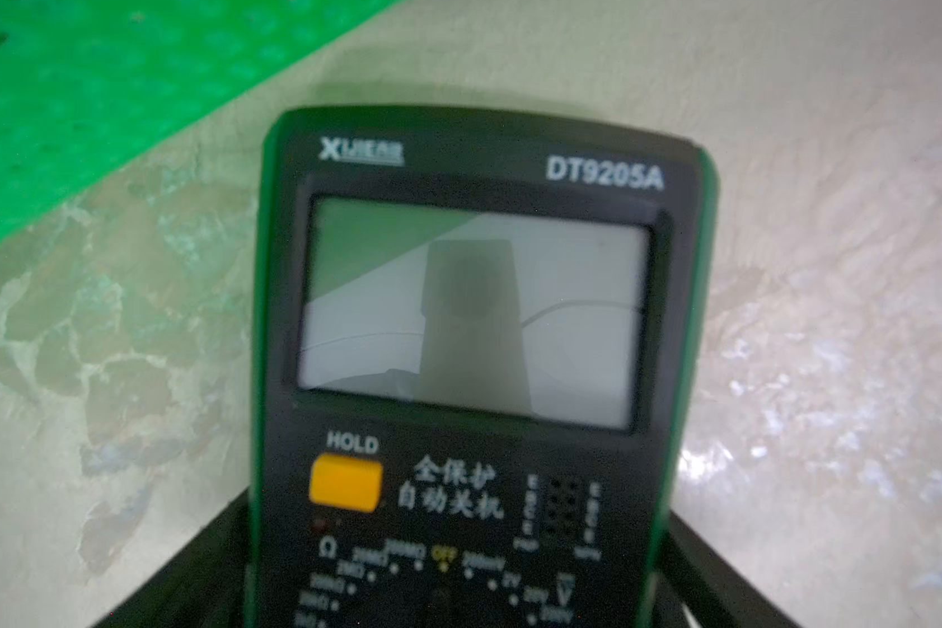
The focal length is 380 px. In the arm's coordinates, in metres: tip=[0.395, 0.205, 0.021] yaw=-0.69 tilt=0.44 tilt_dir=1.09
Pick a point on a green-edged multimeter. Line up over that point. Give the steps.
Green-edged multimeter: pixel (526, 498)
Going straight down, the gripper lands at: (448, 485)
Gap right in the image ≈ 0.017 m
Gap up in the image ≈ 0.017 m, after correcting for the viewing angle (in raw pixels, the point is below the landing spot)
Image right, in the arm's axes = (cos(yaw), sin(yaw)) = (cos(-0.69), sin(-0.69)) = (0.771, -0.637)
Image up, in the arm's axes = (-sin(yaw), cos(yaw)) = (0.637, 0.771)
Move = gap right · image right + gap up · image up = 0.017 · (0.771, -0.637) + 0.017 · (0.637, 0.771) = (0.024, 0.002) m
Target = tip + move = (0.395, 0.205) + (0.024, 0.002) = (0.419, 0.207) m
Length of the move = √(0.024² + 0.002²) = 0.024 m
Lined up already (within 0.02 m)? 0.024 ≥ 0.02, so no
